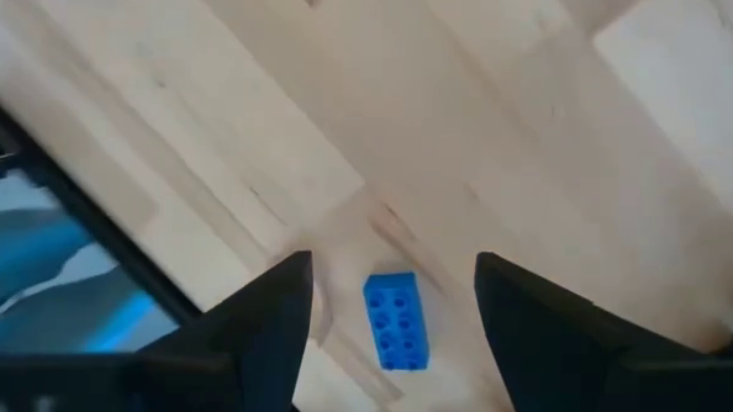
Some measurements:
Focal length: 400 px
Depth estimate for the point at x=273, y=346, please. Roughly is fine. 70 mm from the camera.
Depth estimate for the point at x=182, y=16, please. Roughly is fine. 236 mm from the camera.
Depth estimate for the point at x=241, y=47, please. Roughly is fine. 231 mm from the camera.
